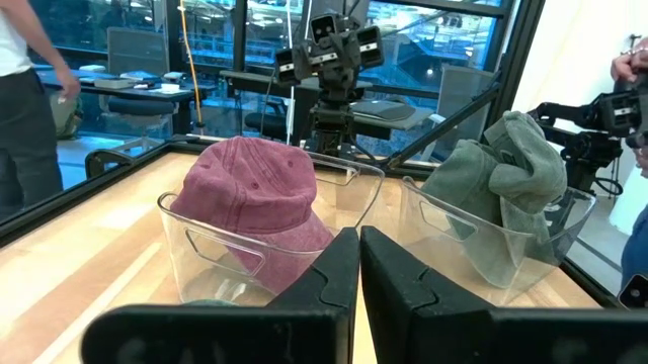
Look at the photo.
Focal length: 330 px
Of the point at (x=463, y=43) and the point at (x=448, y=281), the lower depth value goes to the point at (x=448, y=281).
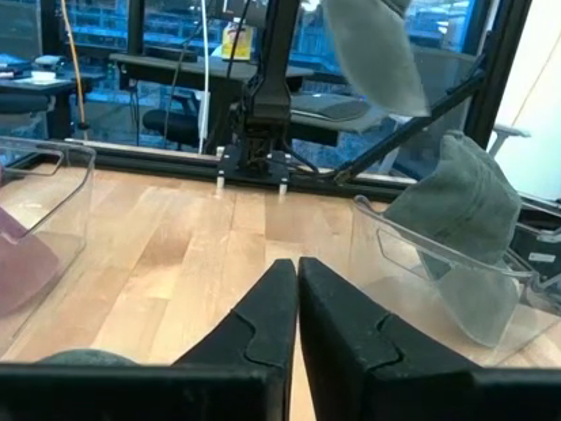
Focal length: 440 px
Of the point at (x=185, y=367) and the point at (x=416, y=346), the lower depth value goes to the point at (x=185, y=367).
